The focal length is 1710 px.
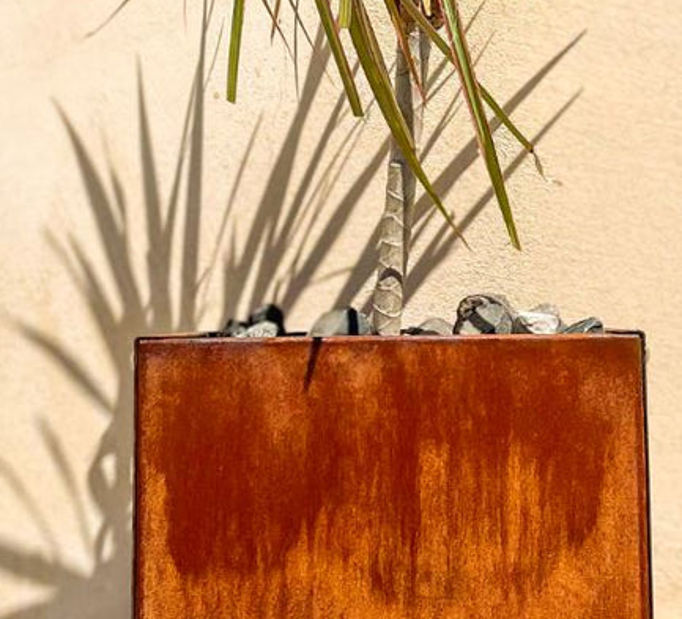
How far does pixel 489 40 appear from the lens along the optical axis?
2912mm

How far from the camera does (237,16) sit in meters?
2.10

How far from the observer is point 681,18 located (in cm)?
290

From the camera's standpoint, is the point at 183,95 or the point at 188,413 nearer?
the point at 188,413

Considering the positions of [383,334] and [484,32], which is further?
[484,32]

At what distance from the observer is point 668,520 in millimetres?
2925

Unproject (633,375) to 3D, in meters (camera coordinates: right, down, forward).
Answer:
(0.38, 0.09, 2.23)

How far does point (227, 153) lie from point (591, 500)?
1.03 metres

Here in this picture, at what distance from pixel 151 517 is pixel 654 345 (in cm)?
103

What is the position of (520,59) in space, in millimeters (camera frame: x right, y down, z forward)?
(309, -430, 2910)

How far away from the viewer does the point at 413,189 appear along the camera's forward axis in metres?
2.90

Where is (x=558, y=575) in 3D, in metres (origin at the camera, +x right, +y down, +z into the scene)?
(0.28, 0.34, 2.24)

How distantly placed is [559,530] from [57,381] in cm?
108

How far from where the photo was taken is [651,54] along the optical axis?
2904 millimetres

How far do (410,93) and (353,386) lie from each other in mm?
497

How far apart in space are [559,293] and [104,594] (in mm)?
929

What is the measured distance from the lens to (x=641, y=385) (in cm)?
223

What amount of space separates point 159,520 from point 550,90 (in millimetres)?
1089

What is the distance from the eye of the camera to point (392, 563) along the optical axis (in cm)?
225

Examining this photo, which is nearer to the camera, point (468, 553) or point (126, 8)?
point (468, 553)

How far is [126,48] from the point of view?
2.96 metres
